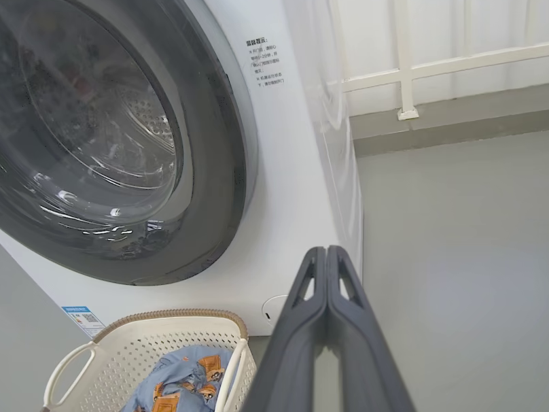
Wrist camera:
1. distance from camera to the point at (x=363, y=115)? Reply in plain English.
Roughly 1.215 m from the viewpoint.
2. Tell me how far into the scene the point at (x=85, y=173) sits, measured from the camera. Reply in plain English.
About 0.537 m from the camera.
3. Check: the point at (x=180, y=295) nearer than 0.75 m to camera? Return a boolean.
true
4. How far apart are the point at (x=100, y=76) and the point at (x=363, y=115) in real space, point to point? Reply in plain English.
About 0.970 m.
5. Give me the depth of the point at (x=100, y=76). Reply in plain English.
Its depth is about 0.433 m.
6. Length of the straight line joining the point at (x=104, y=332) and the point at (x=61, y=49)? Reply in plain English.
They're about 0.427 m apart.
